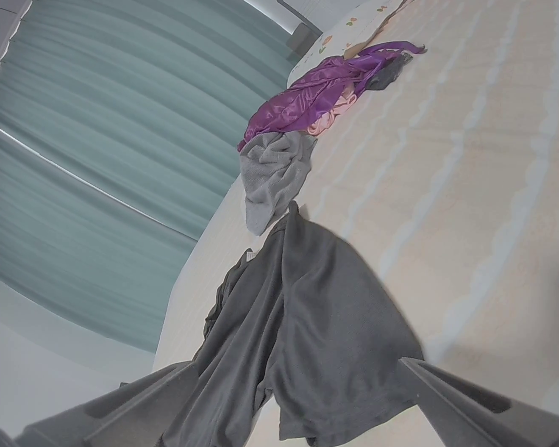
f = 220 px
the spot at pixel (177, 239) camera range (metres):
1.71
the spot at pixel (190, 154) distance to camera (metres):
1.50
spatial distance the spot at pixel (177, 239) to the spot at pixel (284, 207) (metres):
1.56
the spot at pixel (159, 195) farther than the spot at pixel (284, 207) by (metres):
1.15
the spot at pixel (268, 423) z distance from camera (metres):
0.17
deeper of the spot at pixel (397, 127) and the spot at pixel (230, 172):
spot at pixel (230, 172)
